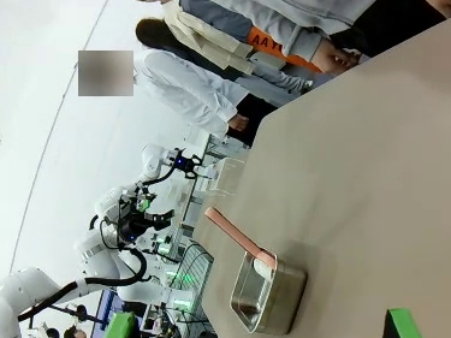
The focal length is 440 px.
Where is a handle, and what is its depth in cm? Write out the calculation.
Location: (211, 212)
Edge pixels: (206, 209), (276, 268)
Size in the image = sqrt((276 - 206)**2 + (268 - 209)**2) = 92 px
True size ~ 14.5 cm
Distance from the camera = focal length * true size / size in the image = 440 * 14.5 / 92 = 69.3 cm
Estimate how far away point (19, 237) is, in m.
3.826
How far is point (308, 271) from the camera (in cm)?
65.2
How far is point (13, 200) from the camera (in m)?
3.774
